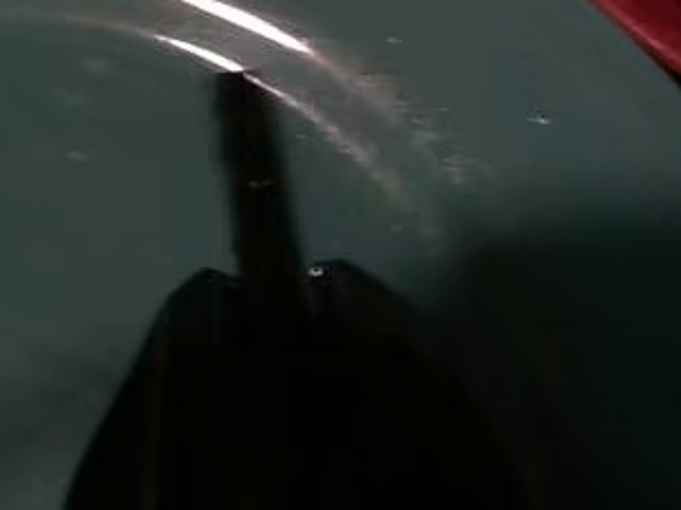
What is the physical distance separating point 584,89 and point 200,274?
0.184 feet

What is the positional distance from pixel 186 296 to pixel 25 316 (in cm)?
2.5

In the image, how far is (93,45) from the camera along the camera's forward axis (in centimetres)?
12.3

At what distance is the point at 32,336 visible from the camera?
0.349ft

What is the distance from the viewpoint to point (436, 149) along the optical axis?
4.76 inches

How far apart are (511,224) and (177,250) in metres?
0.043

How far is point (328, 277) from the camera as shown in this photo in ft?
0.338

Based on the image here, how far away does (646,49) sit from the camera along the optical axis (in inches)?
5.00

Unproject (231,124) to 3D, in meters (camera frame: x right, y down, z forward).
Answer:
(-0.015, -0.018, 0.122)

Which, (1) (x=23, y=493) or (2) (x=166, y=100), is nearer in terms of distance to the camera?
(1) (x=23, y=493)

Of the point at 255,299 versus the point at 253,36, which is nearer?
the point at 255,299

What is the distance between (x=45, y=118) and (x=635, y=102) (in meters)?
0.079

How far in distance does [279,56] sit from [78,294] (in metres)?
0.044

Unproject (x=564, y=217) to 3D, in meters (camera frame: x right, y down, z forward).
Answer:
(0.028, -0.005, 0.118)

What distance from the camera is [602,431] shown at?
0.112 metres

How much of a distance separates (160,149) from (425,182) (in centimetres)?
3.6

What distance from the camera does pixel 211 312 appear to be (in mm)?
94

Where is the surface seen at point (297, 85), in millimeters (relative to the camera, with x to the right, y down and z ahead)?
(-6, -24, 124)

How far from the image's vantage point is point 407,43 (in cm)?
12.2

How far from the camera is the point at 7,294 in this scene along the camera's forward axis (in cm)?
10.8
